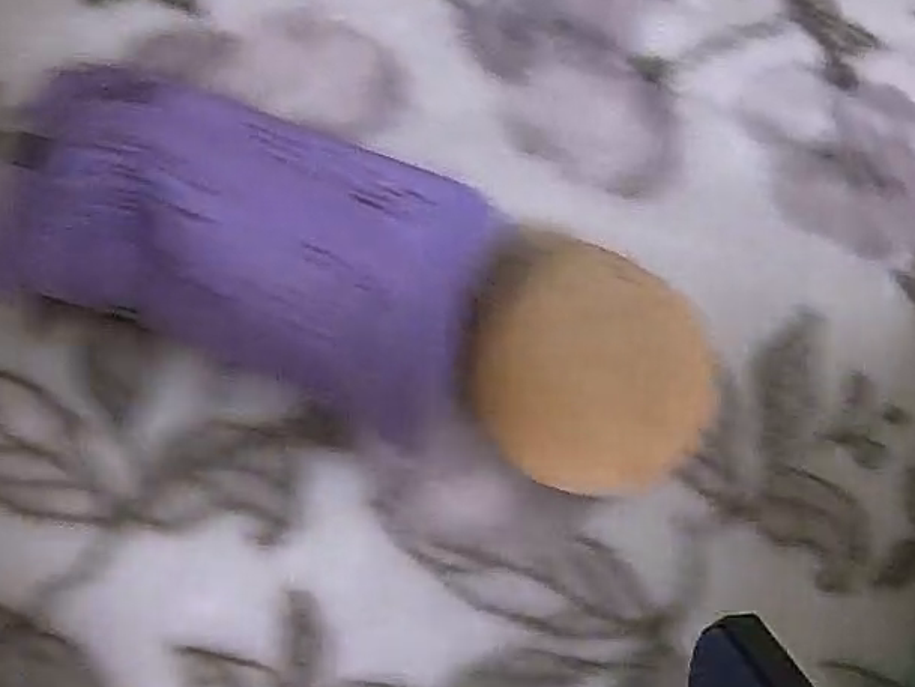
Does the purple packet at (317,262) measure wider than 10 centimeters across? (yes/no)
no

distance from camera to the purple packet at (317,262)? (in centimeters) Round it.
Close to 16 centimeters.

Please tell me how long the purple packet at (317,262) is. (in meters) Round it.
It's about 0.09 meters long.

